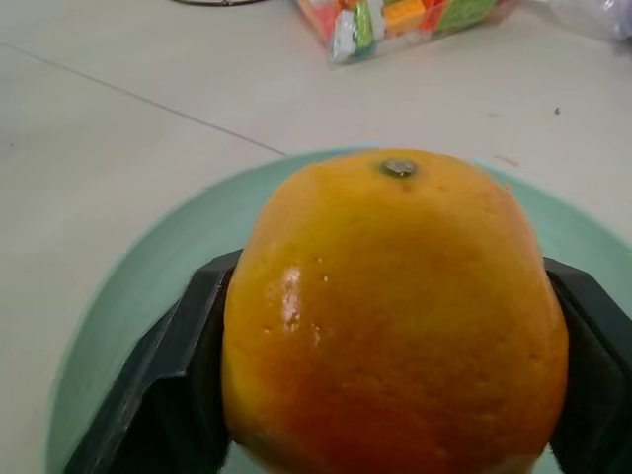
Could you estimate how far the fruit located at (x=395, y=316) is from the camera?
about 5.6 cm

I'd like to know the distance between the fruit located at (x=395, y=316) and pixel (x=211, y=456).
about 3.9 cm

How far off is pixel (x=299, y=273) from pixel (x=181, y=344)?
about 2.2 cm

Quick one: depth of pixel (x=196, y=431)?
about 6.1 cm

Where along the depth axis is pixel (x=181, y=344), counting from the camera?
about 6.1 cm

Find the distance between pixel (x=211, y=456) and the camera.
about 6.5 cm

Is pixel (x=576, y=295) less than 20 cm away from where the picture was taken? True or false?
true

